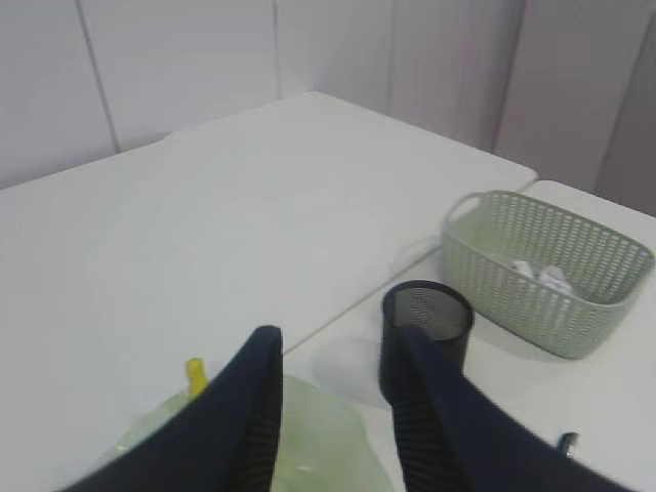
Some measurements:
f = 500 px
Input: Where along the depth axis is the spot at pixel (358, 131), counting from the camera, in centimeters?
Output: Approximately 105.5 centimeters.
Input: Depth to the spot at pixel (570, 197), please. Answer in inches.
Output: Approximately 33.2 inches.
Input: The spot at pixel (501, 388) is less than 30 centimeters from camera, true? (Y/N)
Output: N.
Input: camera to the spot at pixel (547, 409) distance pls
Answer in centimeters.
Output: Approximately 49.9 centimeters.
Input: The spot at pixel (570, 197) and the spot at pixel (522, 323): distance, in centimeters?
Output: Approximately 37.7 centimeters.
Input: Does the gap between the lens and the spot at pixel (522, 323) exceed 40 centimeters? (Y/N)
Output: Y.
